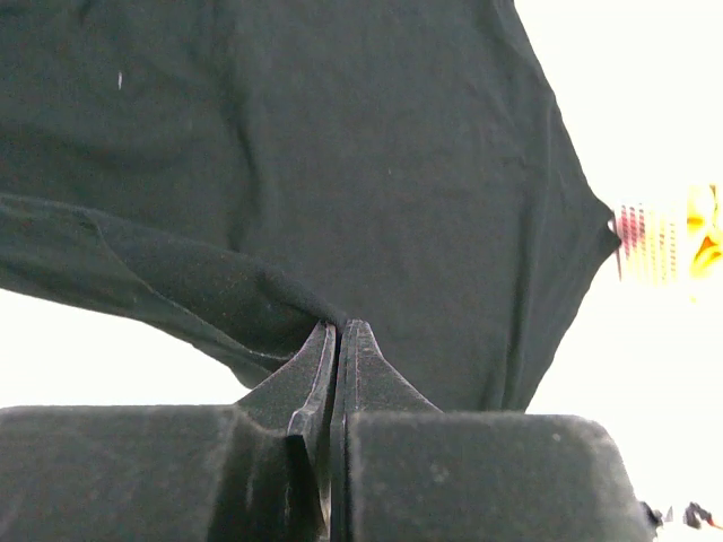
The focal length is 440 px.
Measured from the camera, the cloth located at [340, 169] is 13.3 inches away.
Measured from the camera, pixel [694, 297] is 27.9 inches away.
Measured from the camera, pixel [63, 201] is 9.4 inches away.
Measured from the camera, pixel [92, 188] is 9.6 inches away.
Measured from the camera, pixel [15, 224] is 8.5 inches away.
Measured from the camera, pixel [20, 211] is 8.4 inches away.
